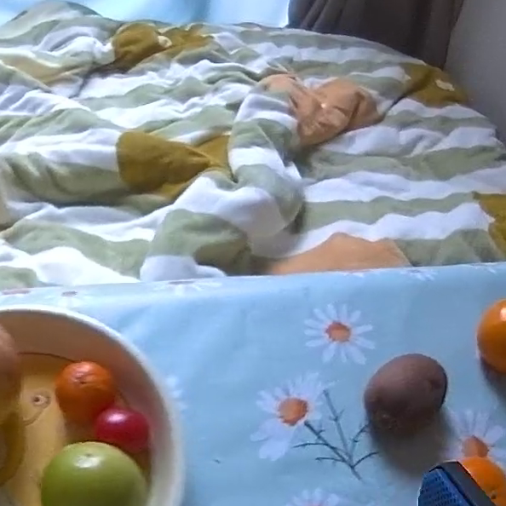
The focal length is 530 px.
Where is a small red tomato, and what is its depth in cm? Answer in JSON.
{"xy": [121, 427], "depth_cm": 27.9}
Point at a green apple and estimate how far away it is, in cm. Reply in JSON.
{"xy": [93, 491], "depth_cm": 23.5}
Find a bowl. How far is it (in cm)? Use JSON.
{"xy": [41, 330], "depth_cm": 32.6}
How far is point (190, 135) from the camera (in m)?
0.831
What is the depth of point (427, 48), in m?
1.267
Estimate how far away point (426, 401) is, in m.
0.304
